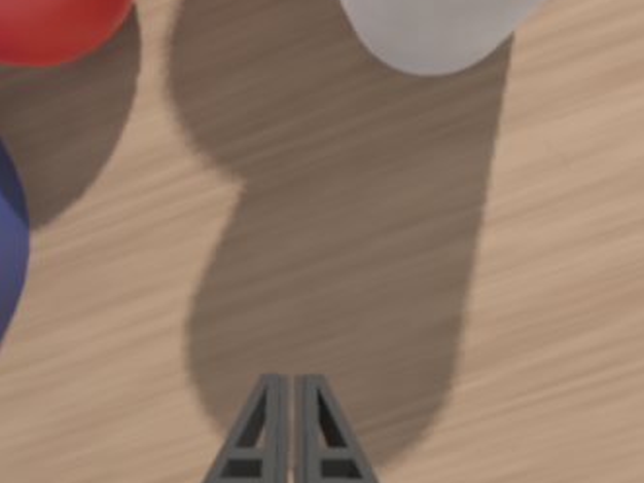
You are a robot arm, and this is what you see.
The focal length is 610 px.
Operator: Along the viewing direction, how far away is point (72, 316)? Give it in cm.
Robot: 18.6
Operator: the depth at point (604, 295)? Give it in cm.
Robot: 17.1
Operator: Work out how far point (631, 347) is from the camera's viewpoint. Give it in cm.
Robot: 17.0
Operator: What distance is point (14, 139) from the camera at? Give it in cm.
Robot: 18.9
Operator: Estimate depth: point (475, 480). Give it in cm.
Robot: 17.4
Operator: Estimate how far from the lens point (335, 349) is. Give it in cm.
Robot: 17.8
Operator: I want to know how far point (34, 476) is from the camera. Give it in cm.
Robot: 18.7
